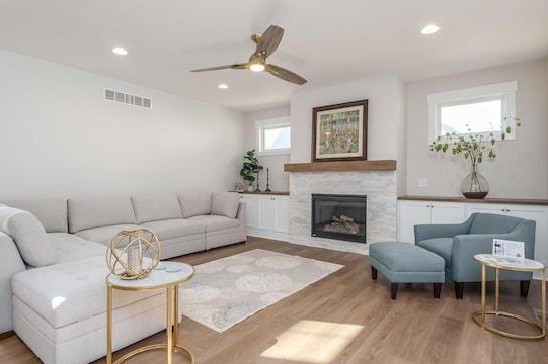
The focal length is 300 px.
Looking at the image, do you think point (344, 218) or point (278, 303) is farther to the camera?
point (344, 218)

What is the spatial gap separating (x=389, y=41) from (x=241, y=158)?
416 centimetres

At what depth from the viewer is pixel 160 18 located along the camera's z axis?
114 inches

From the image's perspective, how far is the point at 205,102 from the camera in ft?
19.9

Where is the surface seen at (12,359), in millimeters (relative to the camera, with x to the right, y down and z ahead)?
(-1664, 1130, 1886)

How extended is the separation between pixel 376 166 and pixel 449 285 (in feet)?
5.98

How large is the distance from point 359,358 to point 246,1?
9.54 feet

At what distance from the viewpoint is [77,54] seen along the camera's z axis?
3.69 metres

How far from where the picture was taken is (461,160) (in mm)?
4551

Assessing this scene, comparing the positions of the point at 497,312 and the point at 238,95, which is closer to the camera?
the point at 497,312

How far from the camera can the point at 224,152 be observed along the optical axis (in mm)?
6531

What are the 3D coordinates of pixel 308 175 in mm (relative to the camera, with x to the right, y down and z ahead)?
(594, -117, 5316)

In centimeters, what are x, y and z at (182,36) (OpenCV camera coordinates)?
(-100, -158, 327)

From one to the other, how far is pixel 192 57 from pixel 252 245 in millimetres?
3126

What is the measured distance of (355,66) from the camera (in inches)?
166

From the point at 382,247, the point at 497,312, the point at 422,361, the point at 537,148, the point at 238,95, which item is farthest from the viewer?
the point at 238,95

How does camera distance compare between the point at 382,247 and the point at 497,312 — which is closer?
the point at 497,312

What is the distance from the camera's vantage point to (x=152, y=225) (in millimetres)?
4343

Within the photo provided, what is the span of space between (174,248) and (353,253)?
2695 millimetres

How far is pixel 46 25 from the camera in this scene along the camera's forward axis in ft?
9.82

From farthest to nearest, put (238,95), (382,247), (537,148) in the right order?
(238,95), (537,148), (382,247)

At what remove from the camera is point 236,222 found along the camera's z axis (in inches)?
210

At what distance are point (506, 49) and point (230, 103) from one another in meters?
4.45
